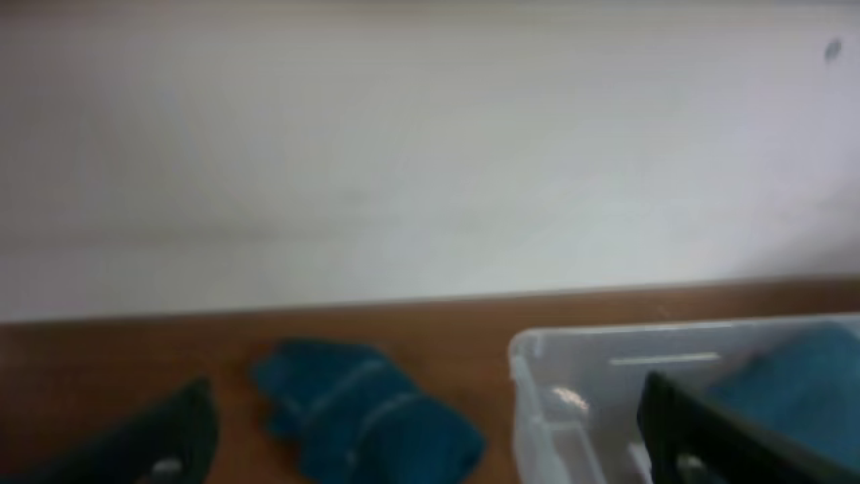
Query: Which vertical edge of the frame is the closest one to the container located at (581, 367), left or right?
Result: right
Query: To move the container located at (581, 367) farther from the middle of the picture, which way would it have to go, left or right?
Result: right
